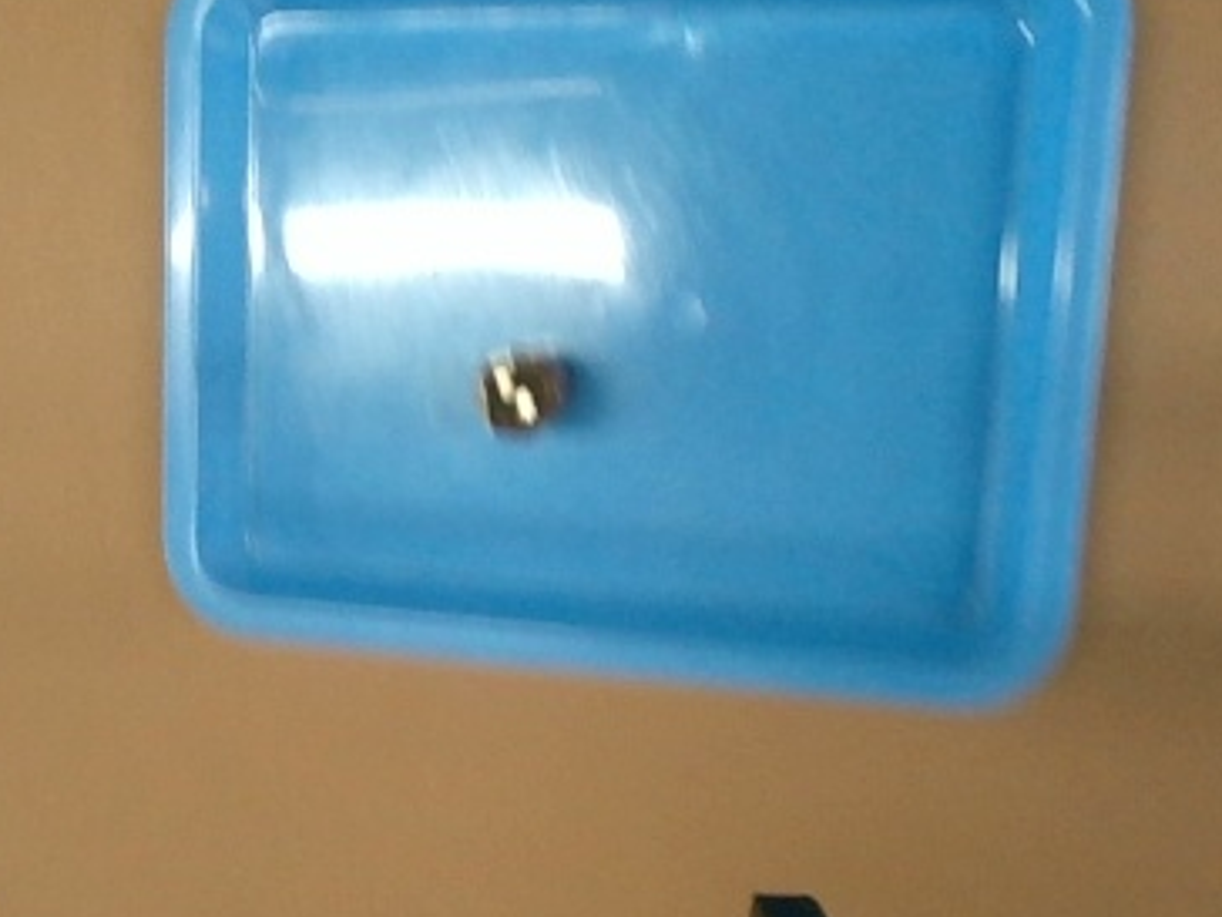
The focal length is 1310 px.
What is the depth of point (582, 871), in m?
0.525
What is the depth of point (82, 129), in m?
0.531
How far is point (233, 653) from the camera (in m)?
0.548
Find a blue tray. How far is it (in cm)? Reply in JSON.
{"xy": [767, 176], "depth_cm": 47.1}
